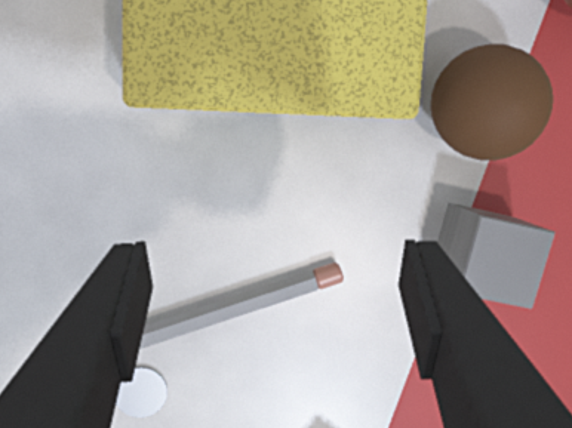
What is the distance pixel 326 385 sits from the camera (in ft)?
0.85

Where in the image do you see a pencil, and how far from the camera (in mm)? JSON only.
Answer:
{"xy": [242, 304], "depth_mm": 241}

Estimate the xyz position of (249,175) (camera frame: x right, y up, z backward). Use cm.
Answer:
(-1.4, 1.5, -24.0)

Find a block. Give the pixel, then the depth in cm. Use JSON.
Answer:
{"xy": [497, 253], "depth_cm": 22.7}

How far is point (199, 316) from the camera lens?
239mm

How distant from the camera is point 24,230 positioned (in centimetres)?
23.2

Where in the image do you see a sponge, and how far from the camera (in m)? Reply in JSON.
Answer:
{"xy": [273, 9], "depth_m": 0.195}

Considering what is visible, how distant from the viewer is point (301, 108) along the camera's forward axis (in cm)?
20.2

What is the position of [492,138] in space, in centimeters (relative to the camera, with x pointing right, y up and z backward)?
(7.2, 2.6, -21.1)

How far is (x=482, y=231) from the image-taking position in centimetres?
22.4

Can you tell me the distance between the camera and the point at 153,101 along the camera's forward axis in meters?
0.20

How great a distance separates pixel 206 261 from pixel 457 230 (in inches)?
3.95

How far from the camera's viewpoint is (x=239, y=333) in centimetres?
25.1

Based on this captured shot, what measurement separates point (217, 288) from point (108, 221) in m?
0.05

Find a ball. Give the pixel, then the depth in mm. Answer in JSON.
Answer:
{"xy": [491, 102], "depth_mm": 206}

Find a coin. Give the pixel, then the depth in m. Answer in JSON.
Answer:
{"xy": [143, 393], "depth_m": 0.248}

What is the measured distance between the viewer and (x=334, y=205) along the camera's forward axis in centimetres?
24.7
